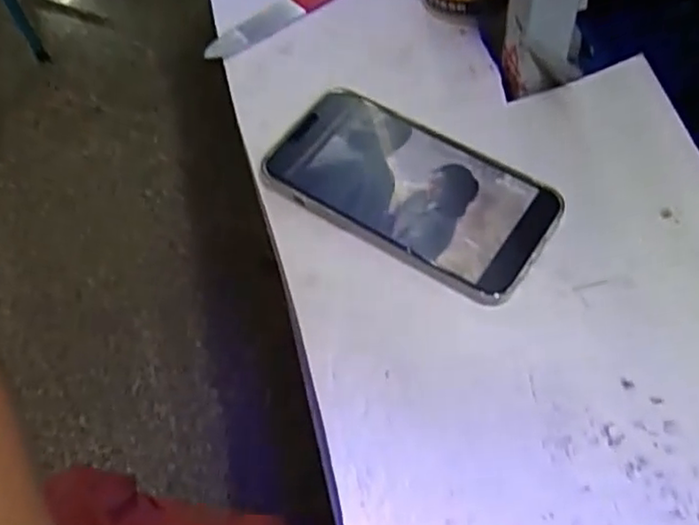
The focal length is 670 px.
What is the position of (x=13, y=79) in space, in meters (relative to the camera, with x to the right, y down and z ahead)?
(-0.732, -0.402, 1.551)

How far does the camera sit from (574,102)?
40.3 cm

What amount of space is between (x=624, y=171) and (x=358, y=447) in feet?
0.706

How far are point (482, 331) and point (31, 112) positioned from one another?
1387 millimetres

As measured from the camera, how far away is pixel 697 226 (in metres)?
0.354

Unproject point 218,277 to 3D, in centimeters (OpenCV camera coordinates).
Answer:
(-22.8, 2.7, 121.3)

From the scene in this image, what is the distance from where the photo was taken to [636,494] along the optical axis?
290mm

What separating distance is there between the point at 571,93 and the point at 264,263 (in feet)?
2.811

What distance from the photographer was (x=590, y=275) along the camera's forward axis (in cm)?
34.8

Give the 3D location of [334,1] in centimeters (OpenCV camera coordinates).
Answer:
(-0.9, -18.0, 47.1)

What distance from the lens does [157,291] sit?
1.220 metres

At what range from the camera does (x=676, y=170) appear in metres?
0.367

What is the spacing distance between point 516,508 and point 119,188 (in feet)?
3.894

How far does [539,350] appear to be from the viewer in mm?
329

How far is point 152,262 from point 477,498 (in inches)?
41.21

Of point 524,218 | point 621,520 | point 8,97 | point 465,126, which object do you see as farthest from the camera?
point 8,97

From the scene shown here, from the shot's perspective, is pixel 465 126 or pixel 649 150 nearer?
pixel 649 150

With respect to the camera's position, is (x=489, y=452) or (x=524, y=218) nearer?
(x=489, y=452)

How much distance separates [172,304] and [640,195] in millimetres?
962

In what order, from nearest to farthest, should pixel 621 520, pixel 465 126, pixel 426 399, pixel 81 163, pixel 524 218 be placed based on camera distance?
pixel 621 520 < pixel 426 399 < pixel 524 218 < pixel 465 126 < pixel 81 163

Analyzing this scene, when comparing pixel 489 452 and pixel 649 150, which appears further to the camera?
pixel 649 150

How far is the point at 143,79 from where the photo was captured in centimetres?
145.5

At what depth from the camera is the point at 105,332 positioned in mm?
1170
